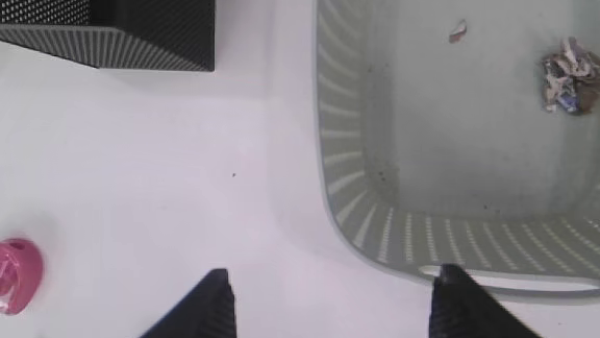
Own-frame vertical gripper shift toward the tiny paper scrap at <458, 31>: Up.
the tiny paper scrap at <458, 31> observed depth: 27.7 centimetres.
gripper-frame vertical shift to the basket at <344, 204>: Down 2.8 centimetres.
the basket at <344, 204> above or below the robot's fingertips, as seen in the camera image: Above.
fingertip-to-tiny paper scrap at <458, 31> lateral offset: Right 7.3 centimetres.
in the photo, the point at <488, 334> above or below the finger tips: Below.
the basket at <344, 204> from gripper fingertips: 9.5 centimetres.
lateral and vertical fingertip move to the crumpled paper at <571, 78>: Right 12.1 centimetres; up 1.1 centimetres.
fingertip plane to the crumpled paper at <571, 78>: 14.6 centimetres.
